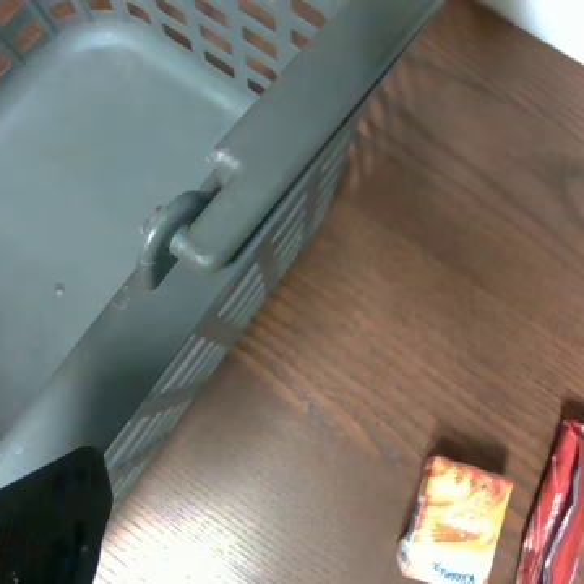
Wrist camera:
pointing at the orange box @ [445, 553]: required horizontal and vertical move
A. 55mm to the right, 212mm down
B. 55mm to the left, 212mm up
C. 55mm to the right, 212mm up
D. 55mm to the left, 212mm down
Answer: A. 55mm to the right, 212mm down
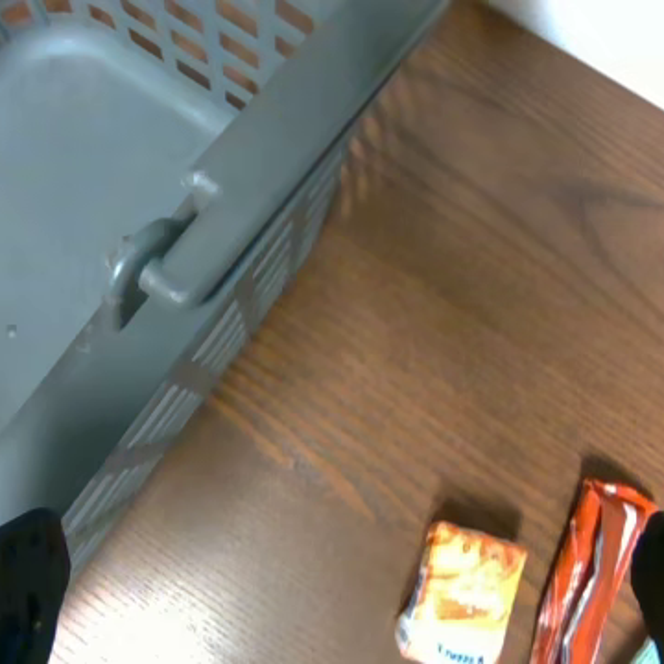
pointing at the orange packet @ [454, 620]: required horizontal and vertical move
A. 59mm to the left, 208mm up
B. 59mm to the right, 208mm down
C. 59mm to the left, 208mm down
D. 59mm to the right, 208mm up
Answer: B. 59mm to the right, 208mm down
